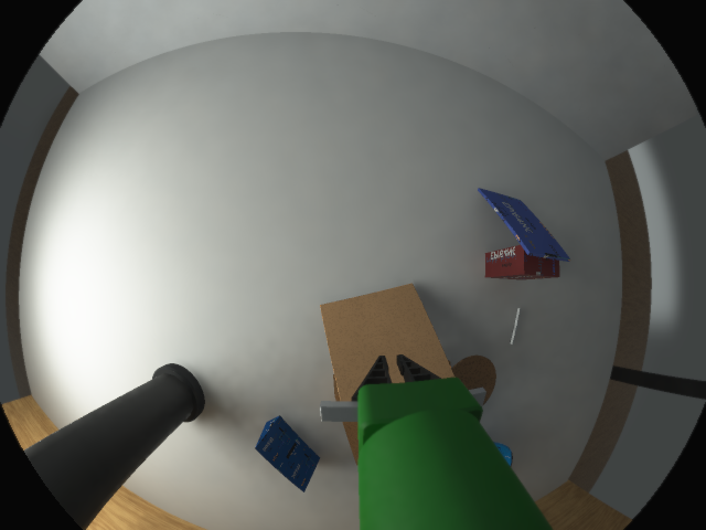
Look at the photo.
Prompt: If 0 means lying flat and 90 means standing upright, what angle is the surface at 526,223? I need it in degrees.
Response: 39 deg

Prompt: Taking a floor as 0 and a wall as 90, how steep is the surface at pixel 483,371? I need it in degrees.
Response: 0 deg

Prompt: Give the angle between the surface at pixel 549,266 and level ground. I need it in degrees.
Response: 0 deg

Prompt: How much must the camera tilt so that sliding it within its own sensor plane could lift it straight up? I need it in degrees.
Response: 82 deg

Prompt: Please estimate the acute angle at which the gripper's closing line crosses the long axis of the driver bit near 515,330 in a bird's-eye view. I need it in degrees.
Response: 75 deg

